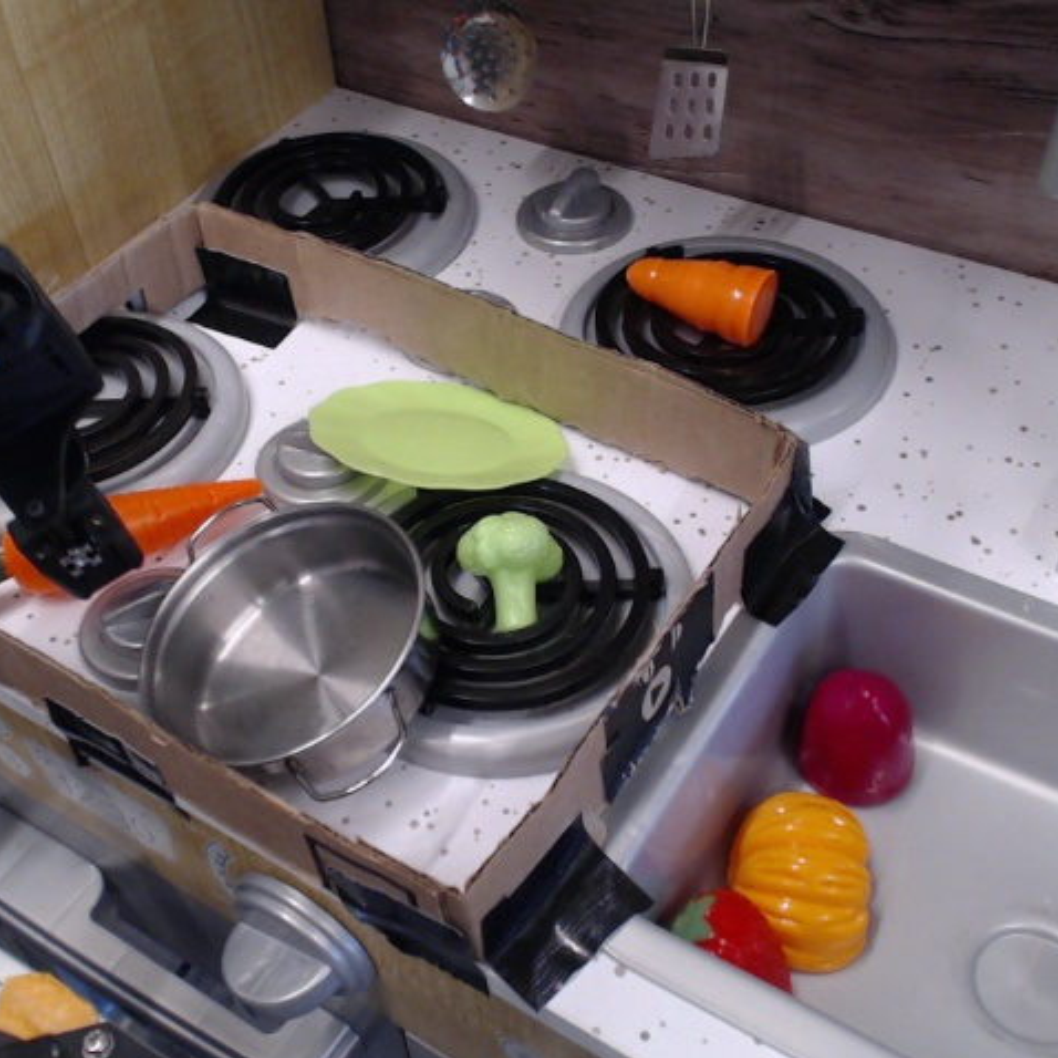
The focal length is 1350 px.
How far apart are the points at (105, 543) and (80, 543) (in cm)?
1.8
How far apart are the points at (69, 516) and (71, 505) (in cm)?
0.4
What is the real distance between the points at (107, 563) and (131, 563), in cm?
0.8
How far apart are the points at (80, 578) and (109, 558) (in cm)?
1.2
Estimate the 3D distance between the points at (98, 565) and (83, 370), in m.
0.07
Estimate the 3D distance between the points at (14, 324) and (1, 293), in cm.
0.9
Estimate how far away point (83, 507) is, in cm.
41.4
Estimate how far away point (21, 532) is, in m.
0.41
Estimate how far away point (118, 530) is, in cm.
43.2
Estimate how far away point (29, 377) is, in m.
0.40
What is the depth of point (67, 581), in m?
0.44
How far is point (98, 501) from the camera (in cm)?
42.5
